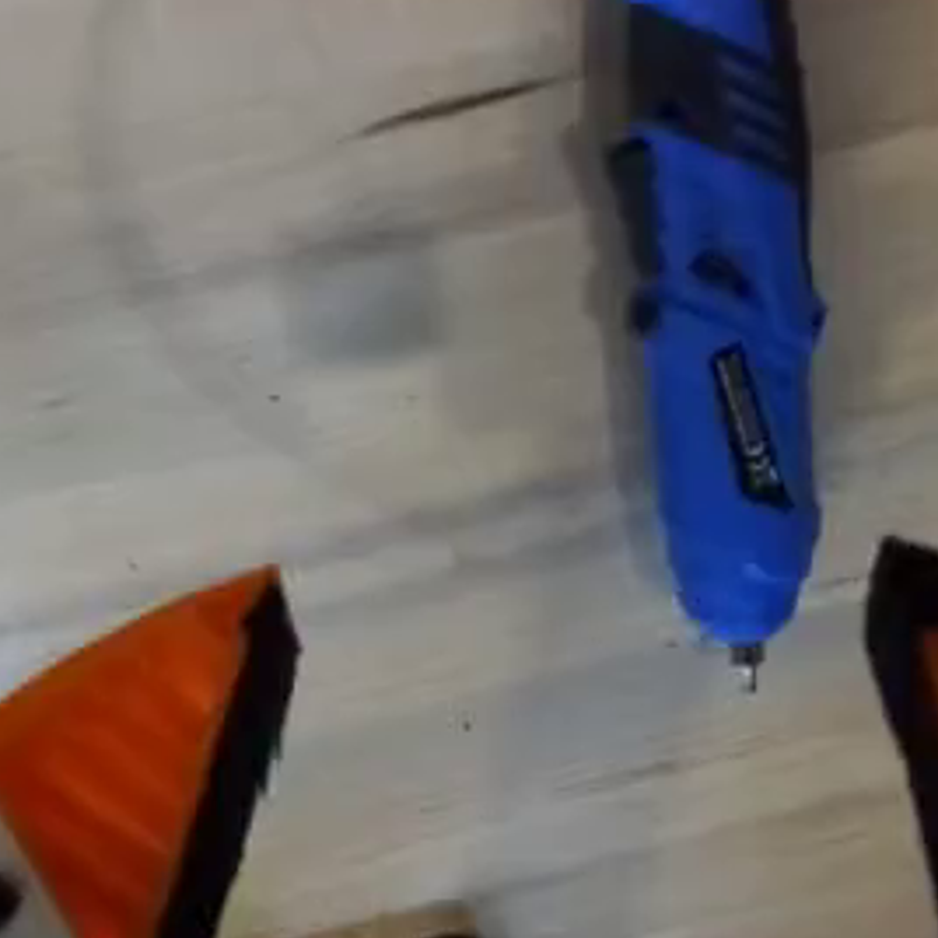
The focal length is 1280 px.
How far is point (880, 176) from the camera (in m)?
0.38
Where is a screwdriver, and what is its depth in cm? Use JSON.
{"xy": [715, 309], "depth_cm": 34.4}
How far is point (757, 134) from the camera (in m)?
0.33
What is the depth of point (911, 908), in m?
0.47
